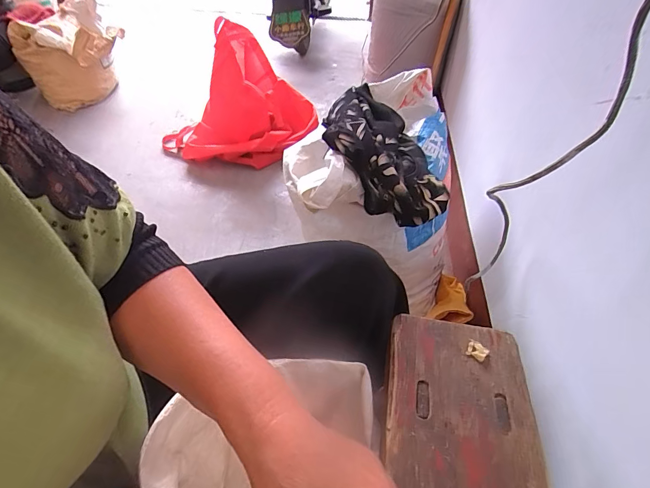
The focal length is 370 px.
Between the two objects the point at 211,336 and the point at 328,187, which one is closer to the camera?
the point at 211,336

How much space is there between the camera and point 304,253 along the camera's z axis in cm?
41.9

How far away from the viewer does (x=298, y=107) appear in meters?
1.44

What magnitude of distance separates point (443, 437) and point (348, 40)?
244.4cm

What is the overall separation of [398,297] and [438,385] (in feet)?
0.37

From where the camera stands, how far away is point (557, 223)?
554mm

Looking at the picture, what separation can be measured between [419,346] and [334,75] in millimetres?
1887

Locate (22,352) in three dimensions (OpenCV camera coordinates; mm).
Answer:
(-135, 48, 167)

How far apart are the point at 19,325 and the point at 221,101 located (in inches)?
52.67

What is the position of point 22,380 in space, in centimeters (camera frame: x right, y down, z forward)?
(-13.5, 6.1, 16.7)

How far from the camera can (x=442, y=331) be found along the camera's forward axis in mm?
411

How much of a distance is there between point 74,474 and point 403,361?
28.5 centimetres

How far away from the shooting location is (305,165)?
0.71m

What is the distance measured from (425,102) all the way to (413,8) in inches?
26.04

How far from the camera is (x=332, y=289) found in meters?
0.44

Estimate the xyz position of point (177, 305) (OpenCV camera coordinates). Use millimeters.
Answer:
(-103, 43, 260)

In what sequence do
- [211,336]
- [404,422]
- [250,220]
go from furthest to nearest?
[250,220] → [404,422] → [211,336]

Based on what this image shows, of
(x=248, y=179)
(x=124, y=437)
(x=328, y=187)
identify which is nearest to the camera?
(x=124, y=437)

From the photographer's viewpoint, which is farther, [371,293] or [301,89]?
[301,89]

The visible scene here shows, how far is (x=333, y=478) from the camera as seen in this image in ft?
0.67

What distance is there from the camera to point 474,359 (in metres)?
0.39

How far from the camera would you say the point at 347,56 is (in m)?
2.29

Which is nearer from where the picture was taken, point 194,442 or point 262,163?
point 194,442
